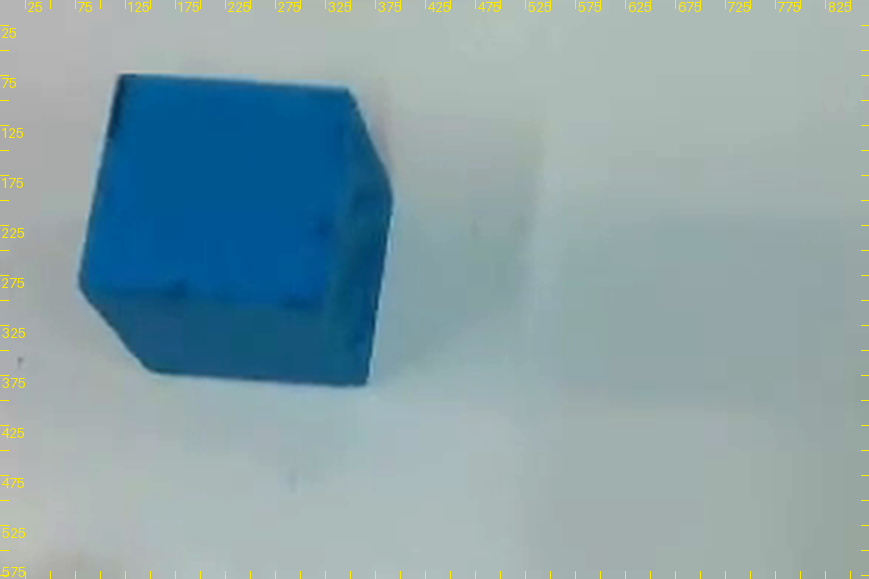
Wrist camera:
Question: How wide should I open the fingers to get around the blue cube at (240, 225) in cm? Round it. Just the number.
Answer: 7

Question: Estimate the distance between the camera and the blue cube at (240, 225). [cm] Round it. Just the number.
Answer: 37

